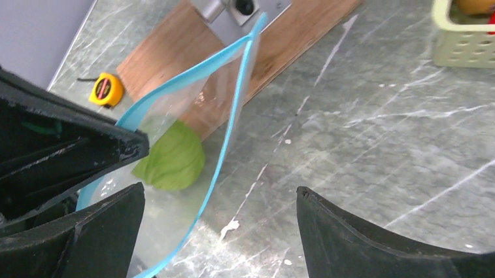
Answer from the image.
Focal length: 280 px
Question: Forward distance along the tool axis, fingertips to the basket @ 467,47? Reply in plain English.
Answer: The fingertips would come level with the basket @ 467,47 after a forward move of 5.9 in.

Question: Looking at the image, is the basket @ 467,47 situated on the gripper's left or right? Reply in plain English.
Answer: The lateral correction needed for the basket @ 467,47 is to the right.

